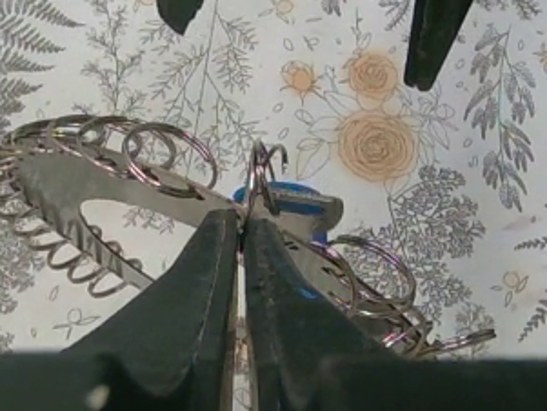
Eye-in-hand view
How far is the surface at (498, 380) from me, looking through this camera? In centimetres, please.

3.4 centimetres.

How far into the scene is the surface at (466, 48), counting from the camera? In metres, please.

0.386 metres.

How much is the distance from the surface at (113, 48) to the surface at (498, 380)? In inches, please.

14.7 inches.

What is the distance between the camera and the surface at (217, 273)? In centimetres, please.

10.7 centimetres.

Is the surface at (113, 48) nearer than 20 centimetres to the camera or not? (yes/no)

No.

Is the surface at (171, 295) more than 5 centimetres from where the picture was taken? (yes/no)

Yes.

